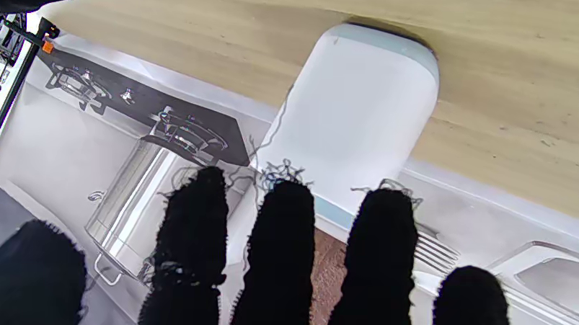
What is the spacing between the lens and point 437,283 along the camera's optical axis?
0.506 m

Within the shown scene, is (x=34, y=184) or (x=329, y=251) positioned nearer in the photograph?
(x=329, y=251)

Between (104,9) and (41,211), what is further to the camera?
(41,211)

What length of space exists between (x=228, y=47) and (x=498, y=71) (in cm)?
29.8

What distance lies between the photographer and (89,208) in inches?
30.86

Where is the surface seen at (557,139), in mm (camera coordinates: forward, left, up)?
(304, -187, 14)

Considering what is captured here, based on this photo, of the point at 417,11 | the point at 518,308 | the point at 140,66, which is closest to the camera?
the point at 417,11

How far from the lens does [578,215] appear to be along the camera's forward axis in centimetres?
43.4

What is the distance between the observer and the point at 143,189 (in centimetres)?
72.3

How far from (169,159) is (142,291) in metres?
0.246

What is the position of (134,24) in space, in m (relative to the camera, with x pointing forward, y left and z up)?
(0.591, 0.231, 0.203)

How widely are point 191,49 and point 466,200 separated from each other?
41.0 cm

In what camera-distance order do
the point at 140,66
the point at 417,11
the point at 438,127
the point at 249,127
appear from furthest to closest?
the point at 140,66 > the point at 249,127 > the point at 438,127 > the point at 417,11

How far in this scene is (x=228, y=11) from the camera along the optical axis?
1.210 ft

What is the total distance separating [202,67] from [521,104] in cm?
46.2

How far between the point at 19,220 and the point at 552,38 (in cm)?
102.5

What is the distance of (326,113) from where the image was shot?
270 millimetres

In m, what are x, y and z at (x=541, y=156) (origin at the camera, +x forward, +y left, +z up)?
(0.346, -0.201, 0.003)

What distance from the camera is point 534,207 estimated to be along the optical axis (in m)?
0.467

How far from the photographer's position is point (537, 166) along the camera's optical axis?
0.367m

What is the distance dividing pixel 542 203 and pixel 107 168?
0.738 metres

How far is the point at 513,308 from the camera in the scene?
465mm

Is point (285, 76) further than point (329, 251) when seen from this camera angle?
No
